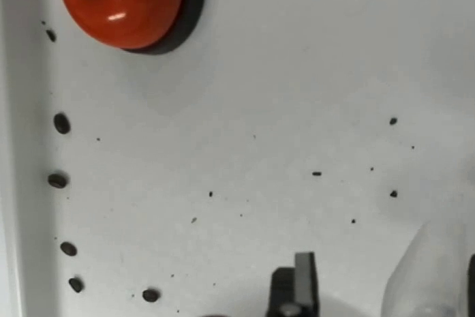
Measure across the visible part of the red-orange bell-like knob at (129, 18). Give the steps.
True size ≈ 5.9 cm
Opposite edges: (73, 18), (198, 18)
Apparent size = 198 − 73 = 125 px
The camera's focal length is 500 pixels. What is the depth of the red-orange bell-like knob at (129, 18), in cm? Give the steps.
Depth = focal length × true size ÷ apparent size = 500 × 5.9 ÷ 125 = 23.6 cm
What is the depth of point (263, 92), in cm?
25.3
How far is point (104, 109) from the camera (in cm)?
29.4
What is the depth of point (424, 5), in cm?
21.3
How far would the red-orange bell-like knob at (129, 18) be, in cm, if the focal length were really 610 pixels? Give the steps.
Depth = focal length × true size ÷ apparent size = 610 × 5.9 ÷ 125 = 28.8 cm
